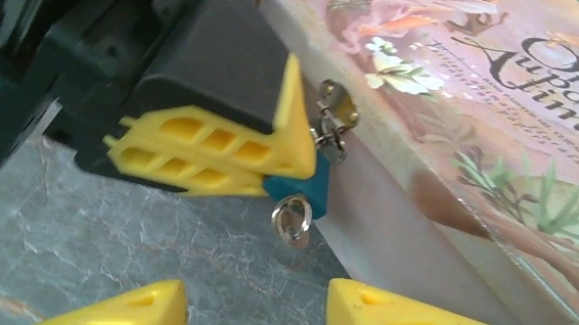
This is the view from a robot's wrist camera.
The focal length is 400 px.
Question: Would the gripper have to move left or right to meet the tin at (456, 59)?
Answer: right

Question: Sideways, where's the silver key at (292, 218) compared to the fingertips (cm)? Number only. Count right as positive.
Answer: 1.2

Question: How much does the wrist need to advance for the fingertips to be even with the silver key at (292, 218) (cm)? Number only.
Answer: 4.5

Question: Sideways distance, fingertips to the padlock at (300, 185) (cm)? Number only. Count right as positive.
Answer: 1.5

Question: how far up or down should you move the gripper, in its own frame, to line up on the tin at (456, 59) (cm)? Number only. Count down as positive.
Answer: -3.2

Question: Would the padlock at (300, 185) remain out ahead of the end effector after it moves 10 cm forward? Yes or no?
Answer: No.

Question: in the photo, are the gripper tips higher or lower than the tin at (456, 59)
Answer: Lower.

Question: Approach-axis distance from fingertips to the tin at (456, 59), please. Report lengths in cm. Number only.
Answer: 10.1

